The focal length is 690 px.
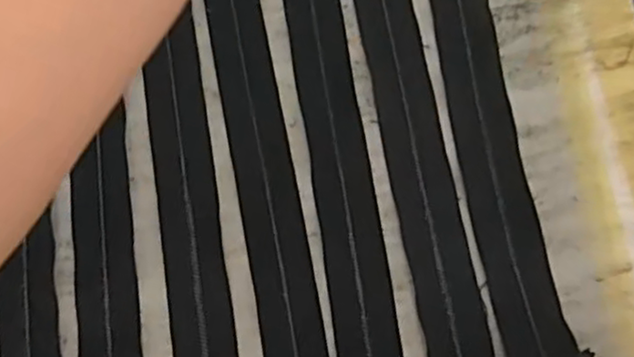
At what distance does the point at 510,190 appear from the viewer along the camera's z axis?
357 mm

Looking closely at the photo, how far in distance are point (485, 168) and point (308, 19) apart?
12.6 cm

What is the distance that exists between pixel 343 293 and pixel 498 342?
7.6 cm

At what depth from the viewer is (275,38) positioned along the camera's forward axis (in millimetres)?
382

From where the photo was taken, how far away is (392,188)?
35.9 cm

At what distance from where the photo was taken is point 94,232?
0.348 meters

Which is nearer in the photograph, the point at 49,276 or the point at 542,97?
the point at 49,276

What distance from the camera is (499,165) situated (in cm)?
36.2

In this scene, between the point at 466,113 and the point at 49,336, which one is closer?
the point at 49,336

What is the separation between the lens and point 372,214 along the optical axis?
1.162ft

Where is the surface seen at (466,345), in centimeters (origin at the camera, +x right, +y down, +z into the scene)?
(7.0, 7.9, 33.0)

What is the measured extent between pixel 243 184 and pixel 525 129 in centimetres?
15.0

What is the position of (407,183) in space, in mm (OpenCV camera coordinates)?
(46, 3, 359)

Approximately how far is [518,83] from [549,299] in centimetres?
11.5

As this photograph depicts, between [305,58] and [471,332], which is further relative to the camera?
[305,58]

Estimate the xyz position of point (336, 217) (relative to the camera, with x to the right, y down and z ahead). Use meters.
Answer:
(0.010, 0.020, 0.353)

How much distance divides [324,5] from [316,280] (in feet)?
0.504

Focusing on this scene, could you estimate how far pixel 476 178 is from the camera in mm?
359

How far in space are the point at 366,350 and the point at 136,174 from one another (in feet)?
0.484

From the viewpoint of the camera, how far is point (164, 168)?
35.9 centimetres

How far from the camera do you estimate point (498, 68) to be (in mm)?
379
